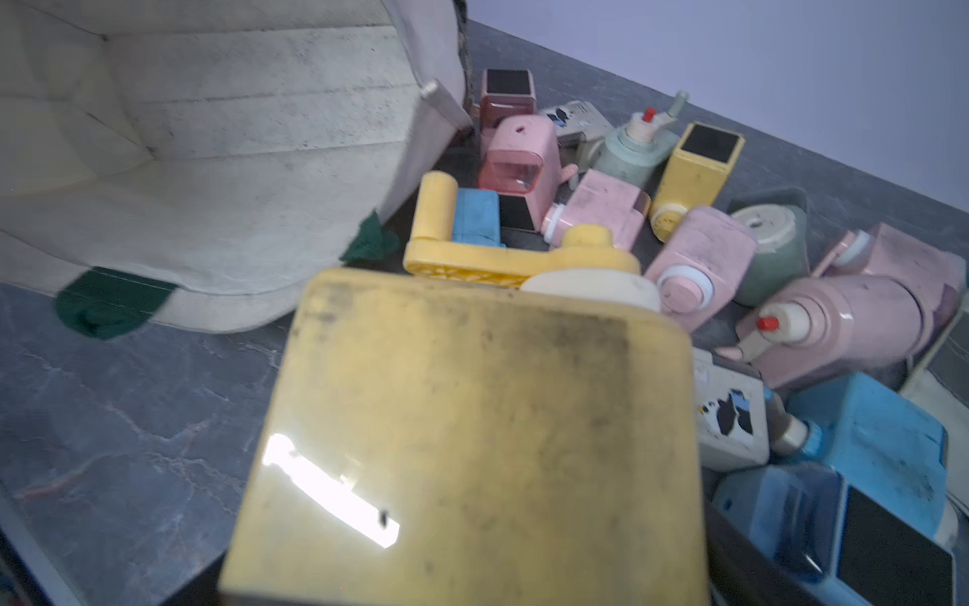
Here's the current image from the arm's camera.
For the next grasp on the yellow sharpener at (704, 156), shift left or shift right? -> right
How far to go forward till I'm level with the yellow sharpener at (704, 156)? -> 238mm
In the picture from the camera on the wrist, what's the up/down difference between the yellow sharpener at (704, 156) and the gripper's direction line? -> up 59mm
